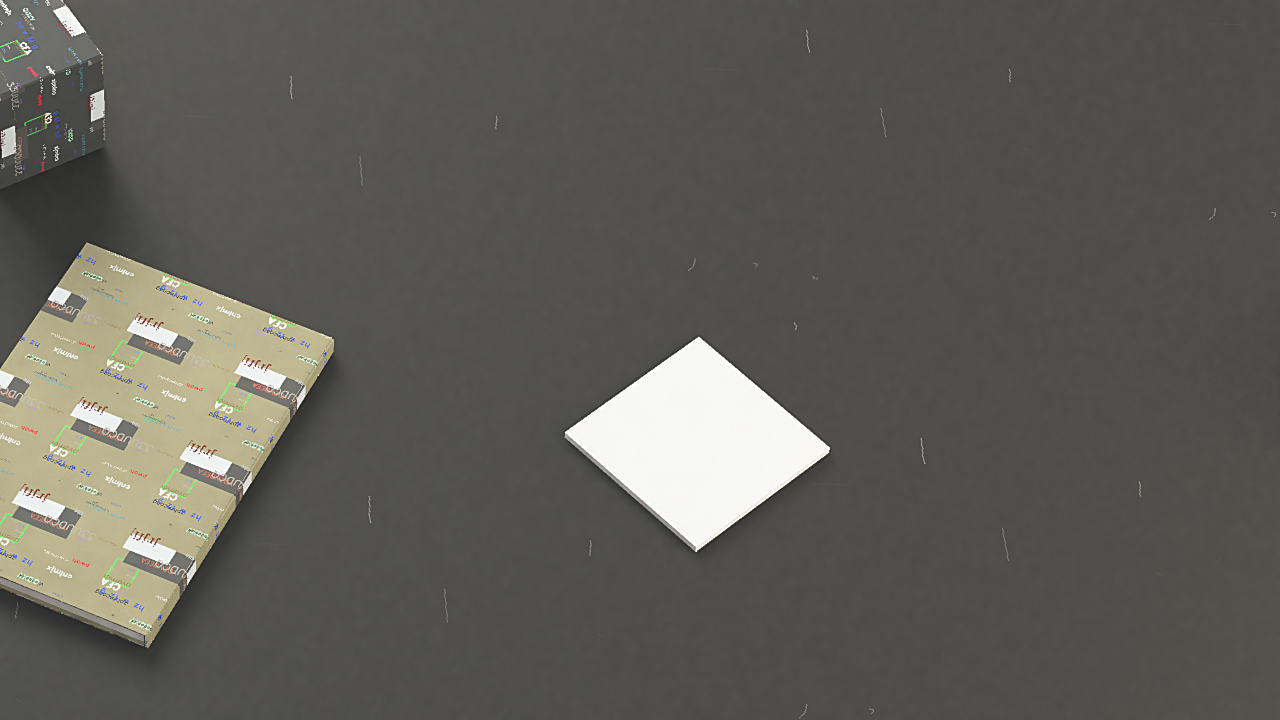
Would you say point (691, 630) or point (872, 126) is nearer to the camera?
point (691, 630)

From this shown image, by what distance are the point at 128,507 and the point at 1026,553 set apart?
0.452 metres

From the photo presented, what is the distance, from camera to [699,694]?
224.2cm

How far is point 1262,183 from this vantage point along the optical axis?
2479 mm

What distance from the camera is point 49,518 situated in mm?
2267

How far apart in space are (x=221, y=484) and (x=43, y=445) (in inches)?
3.63

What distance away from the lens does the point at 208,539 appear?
89.27 inches

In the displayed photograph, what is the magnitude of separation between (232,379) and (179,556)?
0.114 meters

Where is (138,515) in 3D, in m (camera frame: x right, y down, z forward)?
(-0.249, 0.077, 2.272)

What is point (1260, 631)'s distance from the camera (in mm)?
2291

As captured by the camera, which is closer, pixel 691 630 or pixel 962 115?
pixel 691 630

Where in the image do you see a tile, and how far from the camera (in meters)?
(697, 443), 2.334 meters

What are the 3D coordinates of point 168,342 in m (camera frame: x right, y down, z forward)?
(-0.241, -0.009, 2.342)

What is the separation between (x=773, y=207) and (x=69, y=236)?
1.225ft

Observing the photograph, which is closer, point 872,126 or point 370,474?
point 370,474

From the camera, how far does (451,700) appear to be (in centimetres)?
222.9

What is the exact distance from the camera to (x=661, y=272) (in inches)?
94.83

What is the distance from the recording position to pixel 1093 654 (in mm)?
2275
